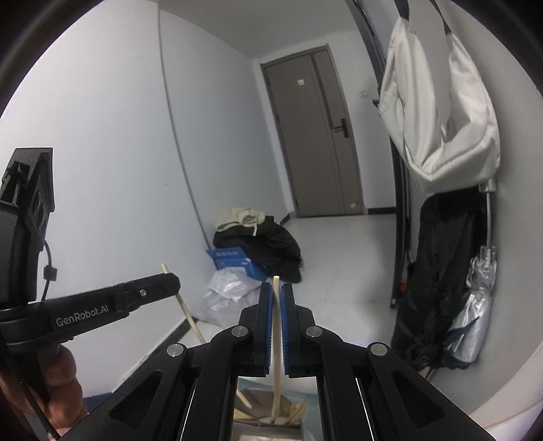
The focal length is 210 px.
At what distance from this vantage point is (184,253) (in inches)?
46.43

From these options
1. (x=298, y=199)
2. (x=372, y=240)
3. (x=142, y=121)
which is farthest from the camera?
(x=298, y=199)

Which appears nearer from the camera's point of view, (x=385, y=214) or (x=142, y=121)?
(x=142, y=121)

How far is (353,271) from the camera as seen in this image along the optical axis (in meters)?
1.359

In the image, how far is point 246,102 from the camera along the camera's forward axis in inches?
71.48

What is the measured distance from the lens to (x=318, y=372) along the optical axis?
66mm

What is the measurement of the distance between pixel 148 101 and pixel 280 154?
5.508 feet

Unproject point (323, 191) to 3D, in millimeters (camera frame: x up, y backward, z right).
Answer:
(518, -2380, 543)

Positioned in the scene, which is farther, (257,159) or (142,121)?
(257,159)

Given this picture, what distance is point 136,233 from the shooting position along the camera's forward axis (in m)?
0.892

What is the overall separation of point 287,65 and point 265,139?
0.992 m

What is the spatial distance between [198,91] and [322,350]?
1.736 meters

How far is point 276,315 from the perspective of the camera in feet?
0.389

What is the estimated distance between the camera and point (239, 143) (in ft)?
5.657

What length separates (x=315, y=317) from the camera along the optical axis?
105.8 centimetres

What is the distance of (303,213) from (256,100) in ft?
4.918

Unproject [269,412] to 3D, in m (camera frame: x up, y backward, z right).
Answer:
(-0.226, -0.196, -0.010)

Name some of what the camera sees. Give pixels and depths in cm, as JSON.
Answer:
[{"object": "holder", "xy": [268, 410], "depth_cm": 19.6}]
